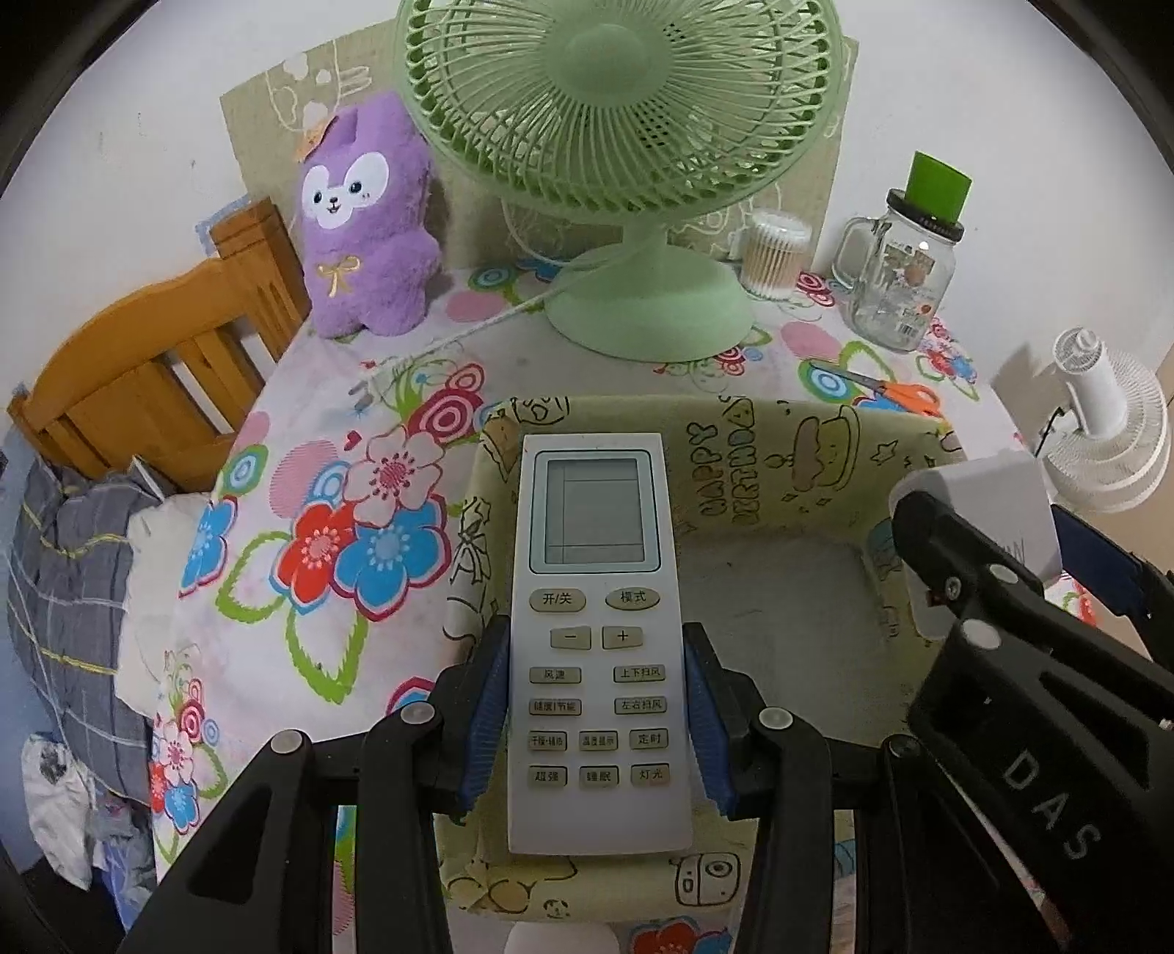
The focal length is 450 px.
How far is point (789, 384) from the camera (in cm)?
29.6
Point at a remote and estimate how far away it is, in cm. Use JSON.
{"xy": [596, 759], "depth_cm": 9.1}
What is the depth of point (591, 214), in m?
0.212
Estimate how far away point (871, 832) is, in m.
0.051
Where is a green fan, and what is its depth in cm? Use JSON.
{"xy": [658, 127], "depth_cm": 14.3}
